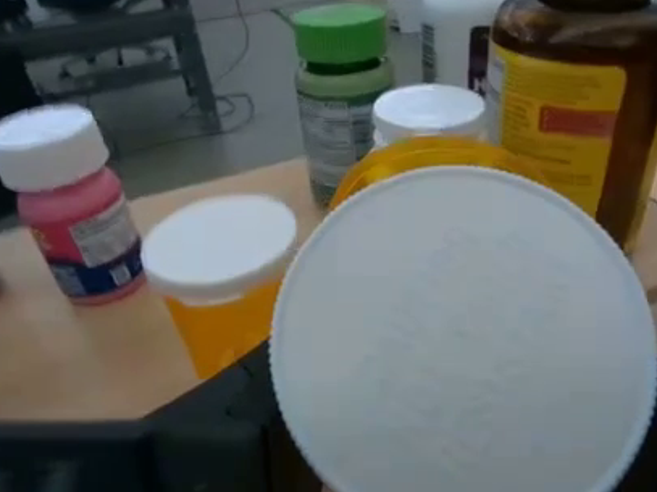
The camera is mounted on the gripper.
Is the strip of image to the left of the pink bottle at [42, 142] narrower than the strip to its right?
1) no 2) yes
2)
Which way should the gripper drift, right or left, to steer clear of the pink bottle at [42, 142]?
1) right 2) left
1)
